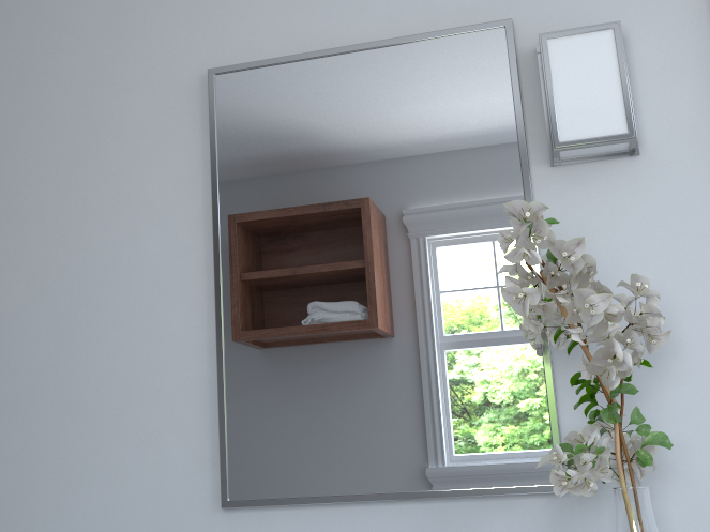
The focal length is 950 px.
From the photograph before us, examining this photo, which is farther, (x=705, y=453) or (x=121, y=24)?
(x=121, y=24)

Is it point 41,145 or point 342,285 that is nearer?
point 342,285

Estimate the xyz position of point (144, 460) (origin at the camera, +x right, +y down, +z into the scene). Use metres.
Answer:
(-0.46, 0.42, 2.06)

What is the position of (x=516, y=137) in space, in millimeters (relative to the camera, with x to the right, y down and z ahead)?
(335, -267, 1974)

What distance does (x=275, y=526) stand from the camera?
6.45ft

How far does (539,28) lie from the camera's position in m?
2.03

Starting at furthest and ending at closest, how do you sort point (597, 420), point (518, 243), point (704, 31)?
point (704, 31)
point (597, 420)
point (518, 243)

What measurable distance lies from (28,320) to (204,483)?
574 mm

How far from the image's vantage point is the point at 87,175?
7.27 ft

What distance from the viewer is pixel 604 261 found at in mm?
1915

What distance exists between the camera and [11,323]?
7.19 feet

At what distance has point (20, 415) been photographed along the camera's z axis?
2143 millimetres

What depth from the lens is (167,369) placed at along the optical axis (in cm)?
208

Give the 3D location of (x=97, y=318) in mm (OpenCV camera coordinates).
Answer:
(-584, 119, 2144)

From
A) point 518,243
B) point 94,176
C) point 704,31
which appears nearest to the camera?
point 518,243

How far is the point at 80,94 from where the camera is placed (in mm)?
2261

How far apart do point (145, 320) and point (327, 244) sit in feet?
1.49

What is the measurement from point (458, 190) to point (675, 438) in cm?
64

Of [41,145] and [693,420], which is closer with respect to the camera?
[693,420]

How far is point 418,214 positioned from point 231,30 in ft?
2.12

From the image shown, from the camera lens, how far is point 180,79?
2207 mm

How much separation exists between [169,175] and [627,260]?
40.2 inches

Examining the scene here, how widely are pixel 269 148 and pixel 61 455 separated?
0.82m
